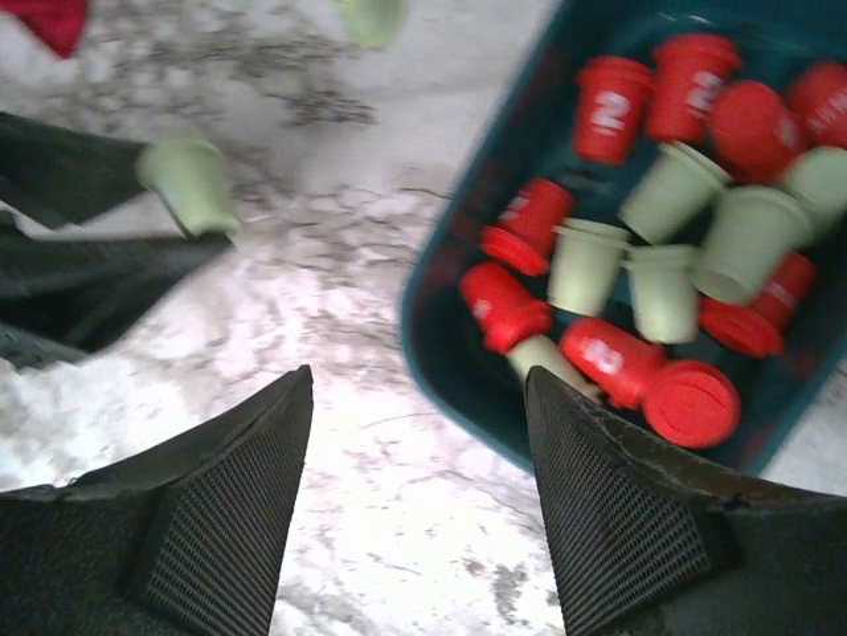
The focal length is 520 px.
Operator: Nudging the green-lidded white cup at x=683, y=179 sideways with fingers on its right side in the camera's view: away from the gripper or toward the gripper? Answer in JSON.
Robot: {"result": "toward the gripper"}
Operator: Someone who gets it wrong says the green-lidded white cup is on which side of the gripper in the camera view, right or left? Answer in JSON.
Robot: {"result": "left"}
